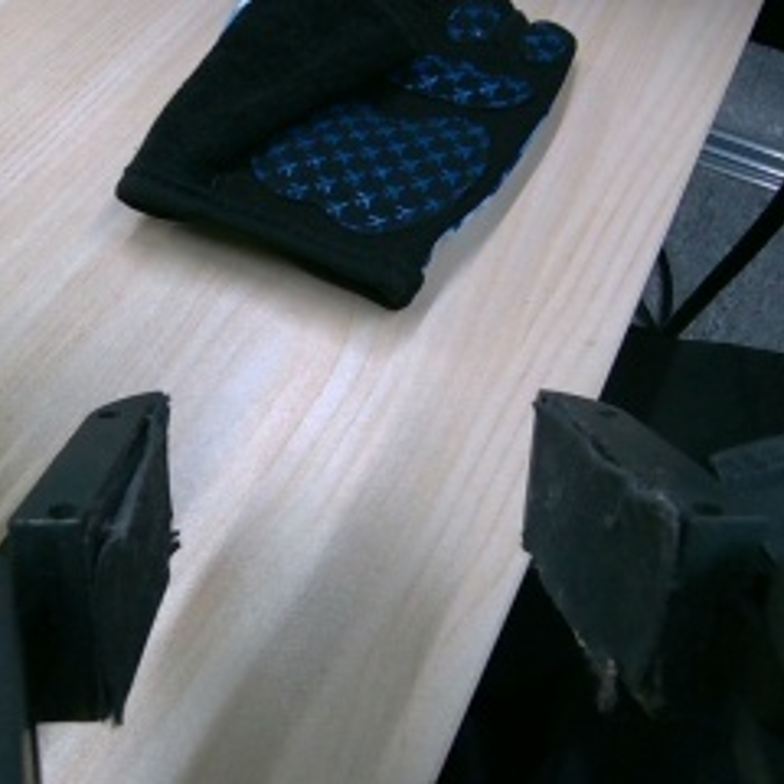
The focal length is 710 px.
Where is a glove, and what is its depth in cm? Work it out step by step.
Pixel: (347, 122)
Edge pixels: (215, 51), (492, 189)
Size in pixels = √((492 - 215)² + (189 - 51)²) = 309 px
Physical size ≈ 7.6 cm
Distance = focal length × physical size / size in pixels = 710 × 7.6 / 309 = 17.5 cm
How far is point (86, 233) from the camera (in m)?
0.163
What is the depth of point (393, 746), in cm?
11.1
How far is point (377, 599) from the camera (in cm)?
12.3
